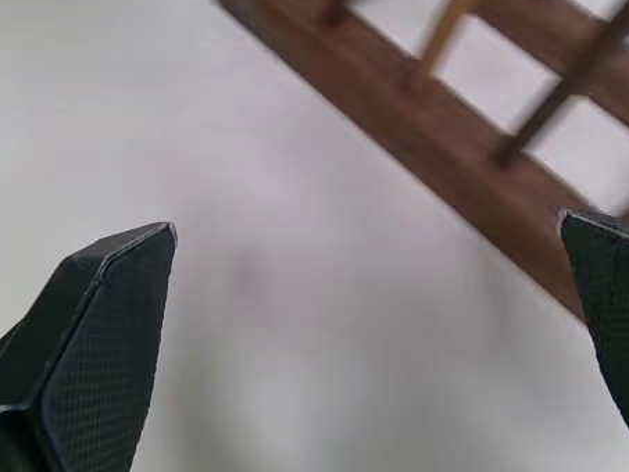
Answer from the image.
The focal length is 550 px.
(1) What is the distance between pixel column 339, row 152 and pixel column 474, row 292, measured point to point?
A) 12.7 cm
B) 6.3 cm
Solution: B)
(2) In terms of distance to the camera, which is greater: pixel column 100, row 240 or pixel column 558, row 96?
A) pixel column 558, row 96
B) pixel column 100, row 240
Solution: A)
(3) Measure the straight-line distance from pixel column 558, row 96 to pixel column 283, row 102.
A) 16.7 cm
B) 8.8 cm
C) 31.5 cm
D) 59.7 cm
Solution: B)
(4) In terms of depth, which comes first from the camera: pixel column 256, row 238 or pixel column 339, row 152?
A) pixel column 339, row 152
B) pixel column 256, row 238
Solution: B)
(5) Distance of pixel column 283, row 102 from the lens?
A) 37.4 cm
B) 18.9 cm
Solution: B)
